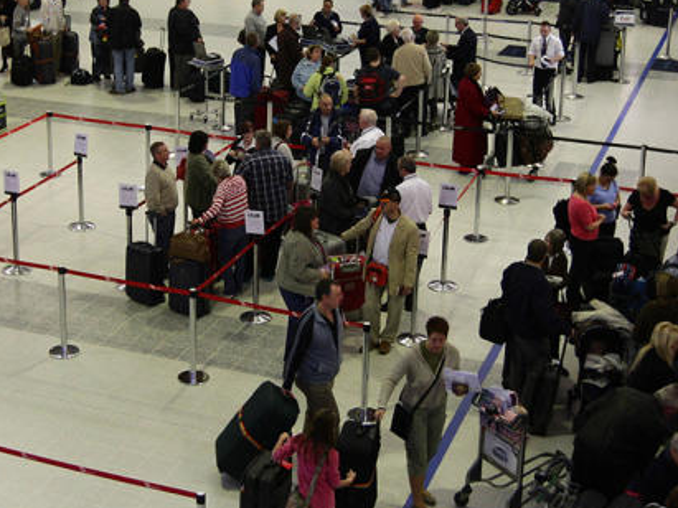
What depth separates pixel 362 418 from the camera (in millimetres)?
9877

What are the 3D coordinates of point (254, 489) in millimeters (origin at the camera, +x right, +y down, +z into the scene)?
(-537, 1494, 8400)

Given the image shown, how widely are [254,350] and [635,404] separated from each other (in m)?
4.05

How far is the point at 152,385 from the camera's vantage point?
10802mm

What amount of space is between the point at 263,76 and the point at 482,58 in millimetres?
5875

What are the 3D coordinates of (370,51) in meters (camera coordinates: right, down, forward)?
(0.37, -2.43, 15.79)

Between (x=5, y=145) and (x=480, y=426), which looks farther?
(x=5, y=145)

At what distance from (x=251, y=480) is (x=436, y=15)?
1616 centimetres

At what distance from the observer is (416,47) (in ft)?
54.7

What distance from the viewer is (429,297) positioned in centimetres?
1265

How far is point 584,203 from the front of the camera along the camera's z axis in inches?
455

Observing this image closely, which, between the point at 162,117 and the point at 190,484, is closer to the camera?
the point at 190,484

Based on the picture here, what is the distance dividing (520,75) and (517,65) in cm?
59

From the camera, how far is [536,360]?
32.5 feet

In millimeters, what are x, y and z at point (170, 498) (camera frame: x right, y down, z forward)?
(-1189, 1727, 9287)

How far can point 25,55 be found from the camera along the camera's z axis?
1982 centimetres

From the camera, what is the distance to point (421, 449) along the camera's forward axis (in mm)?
8882

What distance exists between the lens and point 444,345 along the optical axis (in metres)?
8.77

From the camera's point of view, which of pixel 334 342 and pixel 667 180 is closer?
pixel 334 342

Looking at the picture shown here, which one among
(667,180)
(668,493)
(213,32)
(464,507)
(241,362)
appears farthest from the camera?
(213,32)

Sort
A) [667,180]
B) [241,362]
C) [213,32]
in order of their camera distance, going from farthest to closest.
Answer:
[213,32], [667,180], [241,362]

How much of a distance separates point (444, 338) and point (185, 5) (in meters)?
11.6

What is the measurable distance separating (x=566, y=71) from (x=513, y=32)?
14.8 feet
